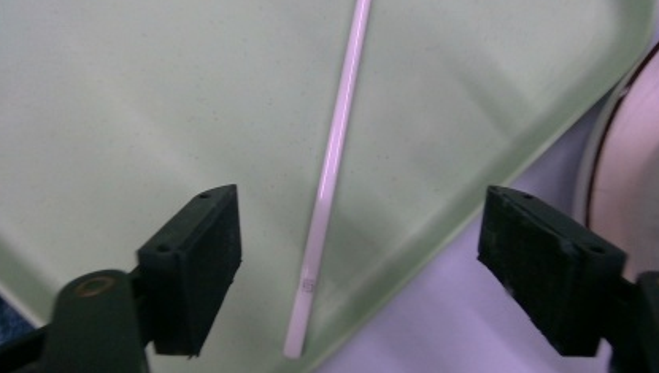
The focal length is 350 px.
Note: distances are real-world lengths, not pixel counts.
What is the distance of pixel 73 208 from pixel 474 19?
0.180 m

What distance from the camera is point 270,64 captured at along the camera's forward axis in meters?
0.138

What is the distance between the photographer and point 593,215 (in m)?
0.119

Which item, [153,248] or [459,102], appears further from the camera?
[459,102]

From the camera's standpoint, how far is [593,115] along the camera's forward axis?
14.4cm

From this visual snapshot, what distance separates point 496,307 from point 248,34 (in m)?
0.155

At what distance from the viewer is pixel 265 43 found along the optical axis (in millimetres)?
138

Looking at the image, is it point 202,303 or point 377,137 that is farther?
point 377,137

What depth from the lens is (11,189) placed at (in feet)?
0.449

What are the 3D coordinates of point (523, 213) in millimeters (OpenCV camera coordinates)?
(45, 6, 79)

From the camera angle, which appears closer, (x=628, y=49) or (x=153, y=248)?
(x=153, y=248)

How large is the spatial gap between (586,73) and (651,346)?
12.8 centimetres

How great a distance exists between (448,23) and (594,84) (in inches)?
2.52

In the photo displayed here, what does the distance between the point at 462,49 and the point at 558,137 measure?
0.051 metres

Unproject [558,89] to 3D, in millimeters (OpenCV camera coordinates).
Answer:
(96, -41, 143)

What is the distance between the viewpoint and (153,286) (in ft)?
0.212

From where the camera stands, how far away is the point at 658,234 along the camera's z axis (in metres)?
0.111

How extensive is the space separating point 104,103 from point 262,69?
0.212 ft

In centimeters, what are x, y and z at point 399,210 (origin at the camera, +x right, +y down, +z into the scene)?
(2.9, 1.0, 14.2)

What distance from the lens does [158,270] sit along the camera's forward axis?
0.208 ft

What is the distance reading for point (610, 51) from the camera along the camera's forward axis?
142 millimetres
